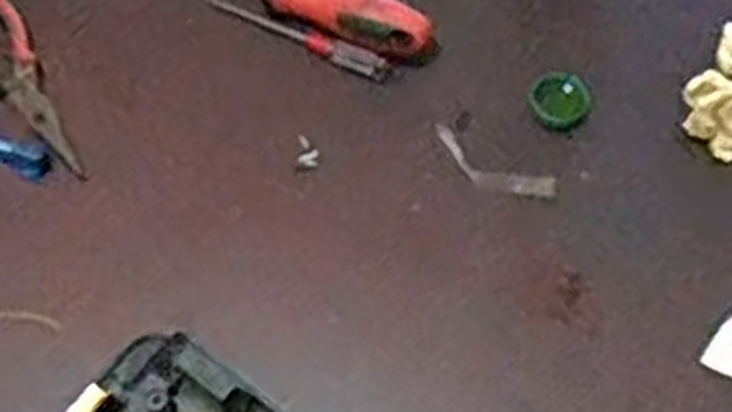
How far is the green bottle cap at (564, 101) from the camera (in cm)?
69.6
